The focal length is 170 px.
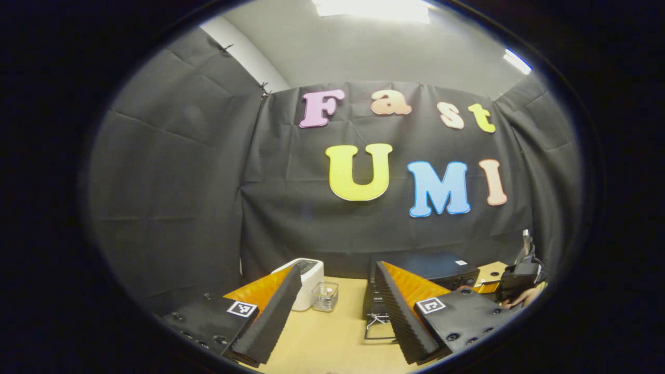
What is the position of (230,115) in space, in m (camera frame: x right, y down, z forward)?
(-0.650, -0.546, 0.815)

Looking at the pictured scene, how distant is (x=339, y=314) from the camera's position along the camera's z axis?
0.439 metres

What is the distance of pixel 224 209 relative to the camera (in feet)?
2.398

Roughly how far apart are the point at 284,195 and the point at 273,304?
836 millimetres

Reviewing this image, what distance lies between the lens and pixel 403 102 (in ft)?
2.930

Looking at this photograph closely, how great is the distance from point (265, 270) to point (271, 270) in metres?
0.044

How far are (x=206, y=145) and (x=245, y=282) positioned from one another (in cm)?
96.5

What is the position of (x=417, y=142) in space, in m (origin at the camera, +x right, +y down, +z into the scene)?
(0.487, -0.317, 0.830)

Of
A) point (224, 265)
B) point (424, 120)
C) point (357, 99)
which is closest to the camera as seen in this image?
point (224, 265)

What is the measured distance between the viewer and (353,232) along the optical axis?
803 millimetres

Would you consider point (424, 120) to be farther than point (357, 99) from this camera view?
No

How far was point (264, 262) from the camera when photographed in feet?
2.771

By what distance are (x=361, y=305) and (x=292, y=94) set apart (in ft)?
5.017

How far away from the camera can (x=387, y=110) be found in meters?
0.904

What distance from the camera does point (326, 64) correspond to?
1696 millimetres

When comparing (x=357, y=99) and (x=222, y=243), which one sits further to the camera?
(x=357, y=99)

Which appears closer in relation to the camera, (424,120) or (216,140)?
(216,140)

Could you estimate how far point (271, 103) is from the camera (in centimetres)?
106.9

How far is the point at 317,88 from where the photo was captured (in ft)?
3.479

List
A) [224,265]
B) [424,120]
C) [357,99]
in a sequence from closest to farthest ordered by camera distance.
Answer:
[224,265]
[424,120]
[357,99]

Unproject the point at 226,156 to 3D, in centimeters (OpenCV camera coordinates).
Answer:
(-59.6, -21.8, 77.8)

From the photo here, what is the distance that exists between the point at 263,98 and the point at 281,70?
1.464 m

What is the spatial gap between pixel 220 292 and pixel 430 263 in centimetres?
100.4
